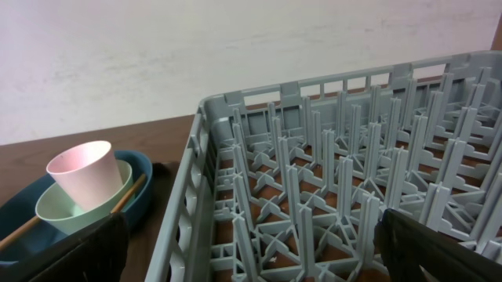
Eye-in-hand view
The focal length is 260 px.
To bring the pink cup to the middle of the view, should the image content be dragged left or right?
(A) right (B) left
A
If a vertical line through the gripper splits the frame and I delete the piece holding the pink cup, is it the left or right piece that gets deleted?
(A) left (B) right
A
